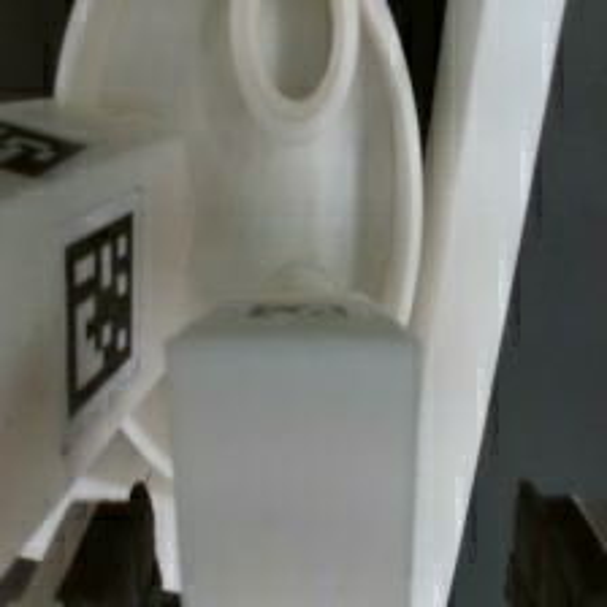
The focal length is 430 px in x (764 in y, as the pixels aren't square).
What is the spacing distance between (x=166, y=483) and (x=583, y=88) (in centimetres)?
15.4

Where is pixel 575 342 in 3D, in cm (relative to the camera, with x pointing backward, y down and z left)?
(-15.9, 0.9, -9.9)

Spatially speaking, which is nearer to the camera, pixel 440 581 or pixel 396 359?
pixel 396 359

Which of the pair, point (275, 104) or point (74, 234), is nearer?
point (74, 234)

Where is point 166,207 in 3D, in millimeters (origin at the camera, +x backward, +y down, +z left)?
(-125, -15, 41)

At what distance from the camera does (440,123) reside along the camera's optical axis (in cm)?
13.1

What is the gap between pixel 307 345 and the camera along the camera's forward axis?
62 mm

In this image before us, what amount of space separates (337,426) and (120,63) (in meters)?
0.108

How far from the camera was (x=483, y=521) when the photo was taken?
0.571ft

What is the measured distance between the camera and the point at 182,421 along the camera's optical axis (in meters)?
0.064

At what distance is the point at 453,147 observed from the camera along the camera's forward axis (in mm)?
121

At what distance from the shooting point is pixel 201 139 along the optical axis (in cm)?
14.0

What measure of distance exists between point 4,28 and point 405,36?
0.417 ft

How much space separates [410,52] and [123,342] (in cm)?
9.8

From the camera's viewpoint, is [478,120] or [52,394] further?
[478,120]

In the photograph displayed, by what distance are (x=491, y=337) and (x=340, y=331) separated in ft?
0.261

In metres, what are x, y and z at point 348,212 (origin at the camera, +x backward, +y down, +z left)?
(-0.143, -0.016, -0.013)

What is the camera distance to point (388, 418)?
0.064 metres

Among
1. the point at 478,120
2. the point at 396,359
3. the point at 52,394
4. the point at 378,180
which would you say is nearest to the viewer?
the point at 396,359

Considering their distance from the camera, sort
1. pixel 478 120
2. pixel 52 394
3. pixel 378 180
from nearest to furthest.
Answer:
pixel 52 394
pixel 478 120
pixel 378 180

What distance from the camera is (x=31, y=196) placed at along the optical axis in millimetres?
74

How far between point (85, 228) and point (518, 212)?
0.361ft

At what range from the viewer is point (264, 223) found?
0.145 m
